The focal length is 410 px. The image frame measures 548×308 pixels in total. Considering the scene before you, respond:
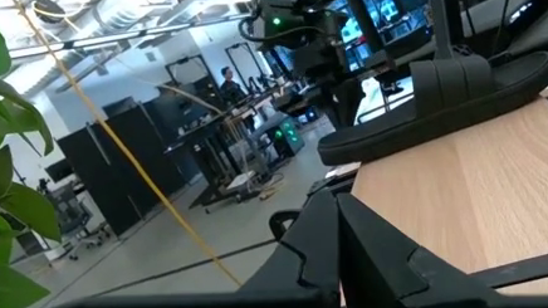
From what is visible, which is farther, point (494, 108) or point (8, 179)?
point (494, 108)

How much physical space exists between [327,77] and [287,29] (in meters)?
0.090

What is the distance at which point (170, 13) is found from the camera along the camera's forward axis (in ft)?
16.606

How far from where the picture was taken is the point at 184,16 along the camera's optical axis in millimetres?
5117

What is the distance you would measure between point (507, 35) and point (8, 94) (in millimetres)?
1128

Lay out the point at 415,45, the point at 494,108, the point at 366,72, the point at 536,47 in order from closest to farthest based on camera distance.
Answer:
1. the point at 494,108
2. the point at 366,72
3. the point at 536,47
4. the point at 415,45

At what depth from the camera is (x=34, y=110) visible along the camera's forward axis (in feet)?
0.561

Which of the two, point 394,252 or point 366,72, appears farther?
point 366,72

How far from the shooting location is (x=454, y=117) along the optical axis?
1.456 ft

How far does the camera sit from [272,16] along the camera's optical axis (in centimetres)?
56.5

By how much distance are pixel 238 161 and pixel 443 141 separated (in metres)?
4.665

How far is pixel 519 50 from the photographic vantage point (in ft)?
3.043

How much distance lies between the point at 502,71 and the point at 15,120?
1.610 ft

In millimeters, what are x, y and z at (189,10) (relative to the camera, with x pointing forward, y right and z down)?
(5136, -1066, -1814)

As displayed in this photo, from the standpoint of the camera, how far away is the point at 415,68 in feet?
1.560

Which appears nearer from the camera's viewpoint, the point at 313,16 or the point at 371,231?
the point at 371,231

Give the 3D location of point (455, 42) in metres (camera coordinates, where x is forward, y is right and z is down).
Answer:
(0.686, 0.319, -0.196)

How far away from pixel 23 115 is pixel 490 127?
0.403 m

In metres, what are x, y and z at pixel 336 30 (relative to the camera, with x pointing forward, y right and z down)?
(0.589, 0.092, -0.182)

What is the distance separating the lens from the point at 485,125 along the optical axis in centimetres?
41.6

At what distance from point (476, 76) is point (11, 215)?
1.442 feet

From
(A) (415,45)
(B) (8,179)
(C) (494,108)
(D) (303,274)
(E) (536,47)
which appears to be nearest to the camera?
(D) (303,274)

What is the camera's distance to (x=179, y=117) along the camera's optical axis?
5022 millimetres
